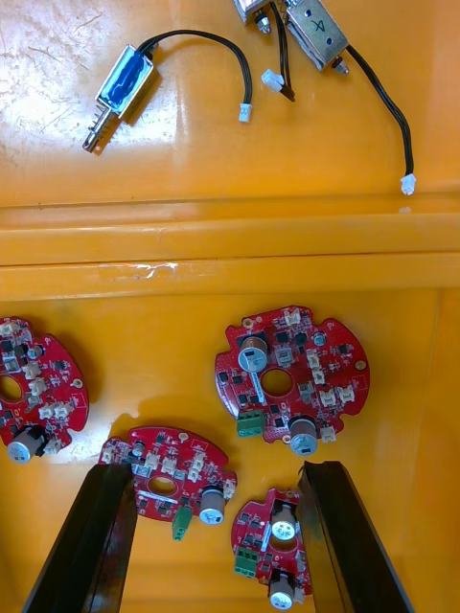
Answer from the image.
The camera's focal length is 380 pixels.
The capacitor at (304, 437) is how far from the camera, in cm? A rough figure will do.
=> 22
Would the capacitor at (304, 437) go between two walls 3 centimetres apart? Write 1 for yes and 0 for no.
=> 1
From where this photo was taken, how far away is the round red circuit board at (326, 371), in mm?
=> 219
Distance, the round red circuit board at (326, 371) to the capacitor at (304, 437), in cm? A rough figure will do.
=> 4
